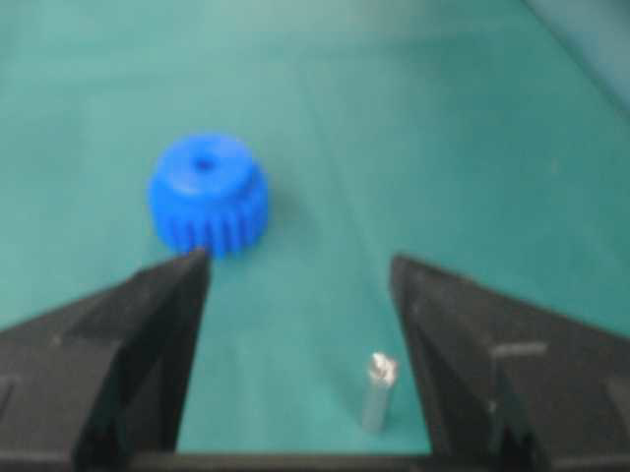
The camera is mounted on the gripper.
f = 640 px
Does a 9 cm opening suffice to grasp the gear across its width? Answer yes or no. Yes.
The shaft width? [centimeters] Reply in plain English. 1.0 cm wide.
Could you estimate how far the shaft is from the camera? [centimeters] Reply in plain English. The camera is 26.7 cm from the shaft.
